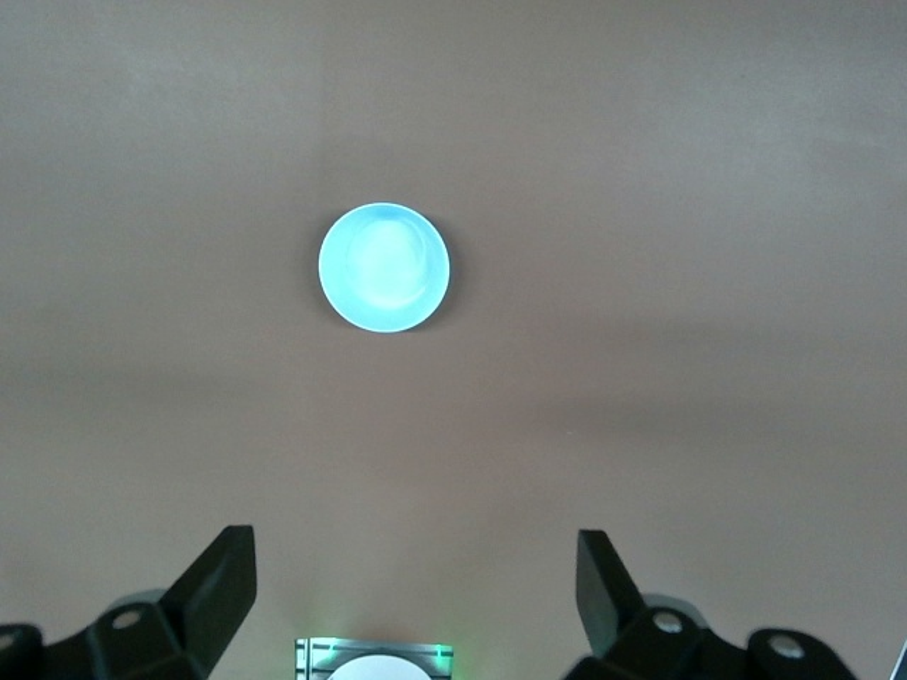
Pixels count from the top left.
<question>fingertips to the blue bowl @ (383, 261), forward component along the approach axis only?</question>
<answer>391 mm</answer>
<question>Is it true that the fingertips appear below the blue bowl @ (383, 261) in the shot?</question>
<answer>yes</answer>
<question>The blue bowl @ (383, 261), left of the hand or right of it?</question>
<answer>left</answer>
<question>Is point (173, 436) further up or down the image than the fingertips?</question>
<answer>up</answer>
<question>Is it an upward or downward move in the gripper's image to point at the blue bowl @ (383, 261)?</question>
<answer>up</answer>
